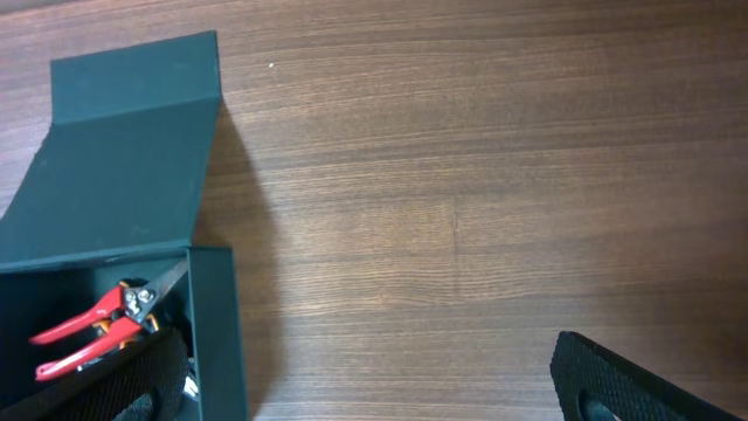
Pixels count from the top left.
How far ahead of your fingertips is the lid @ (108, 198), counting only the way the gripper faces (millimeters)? 252
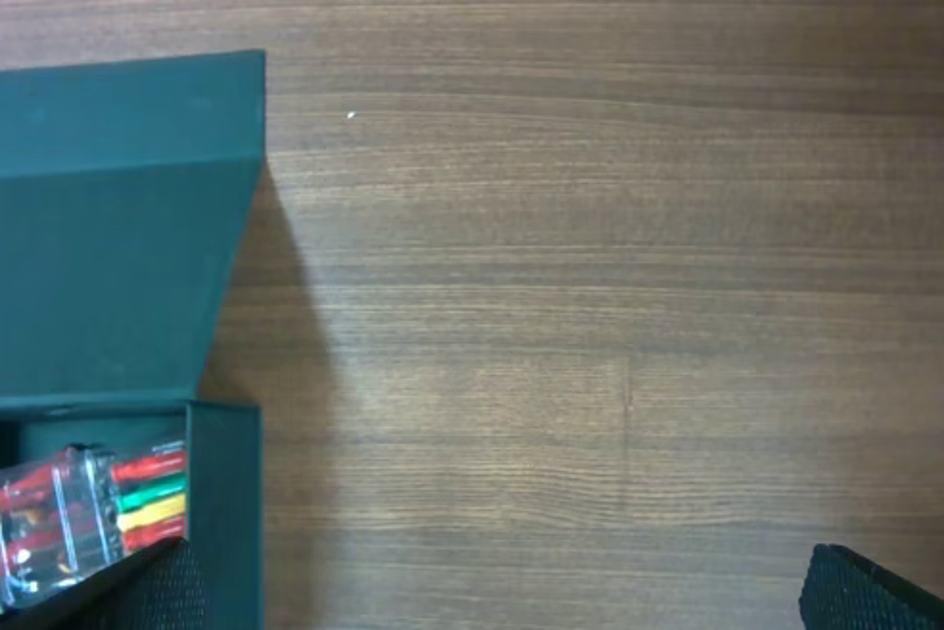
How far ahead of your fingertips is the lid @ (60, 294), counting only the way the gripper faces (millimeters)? 261
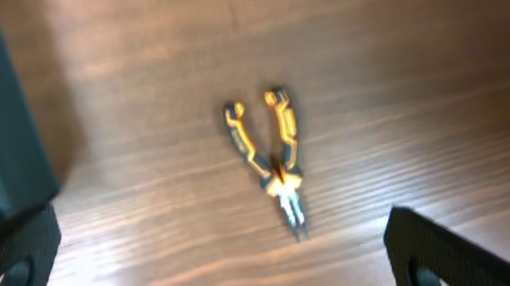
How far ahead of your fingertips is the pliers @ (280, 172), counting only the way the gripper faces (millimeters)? 220
